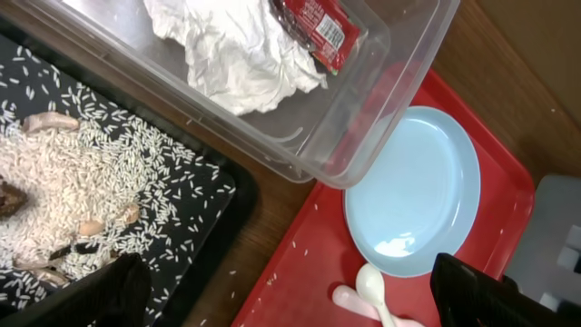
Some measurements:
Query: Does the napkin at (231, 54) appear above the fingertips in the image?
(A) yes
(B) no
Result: A
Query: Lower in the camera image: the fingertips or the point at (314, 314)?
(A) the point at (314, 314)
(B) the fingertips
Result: A
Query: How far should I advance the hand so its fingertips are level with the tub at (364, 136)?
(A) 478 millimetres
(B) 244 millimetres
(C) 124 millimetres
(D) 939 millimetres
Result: C
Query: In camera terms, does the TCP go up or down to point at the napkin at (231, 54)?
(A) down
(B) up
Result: B
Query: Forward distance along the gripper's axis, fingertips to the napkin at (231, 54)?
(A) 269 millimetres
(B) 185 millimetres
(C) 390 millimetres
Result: B
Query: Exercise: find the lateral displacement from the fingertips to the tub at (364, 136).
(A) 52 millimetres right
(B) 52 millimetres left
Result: A
